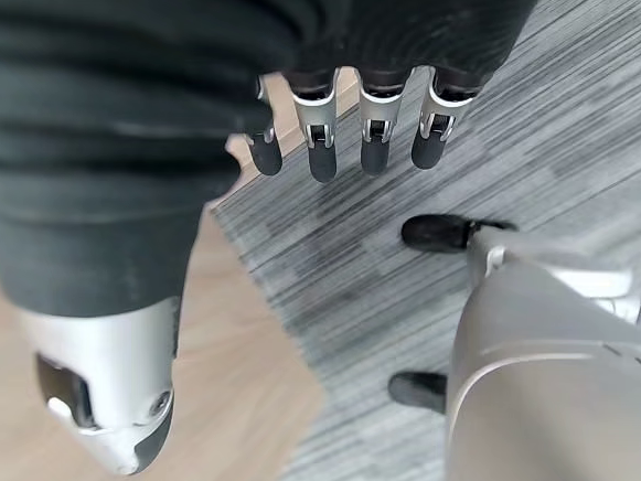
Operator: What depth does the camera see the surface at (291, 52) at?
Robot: 2.4 in
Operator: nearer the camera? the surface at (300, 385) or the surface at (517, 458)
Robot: The surface at (517, 458)
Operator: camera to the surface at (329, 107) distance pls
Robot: 5.6 in
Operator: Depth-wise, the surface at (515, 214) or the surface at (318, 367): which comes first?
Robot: The surface at (515, 214)
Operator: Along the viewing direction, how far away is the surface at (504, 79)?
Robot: 22.7 in
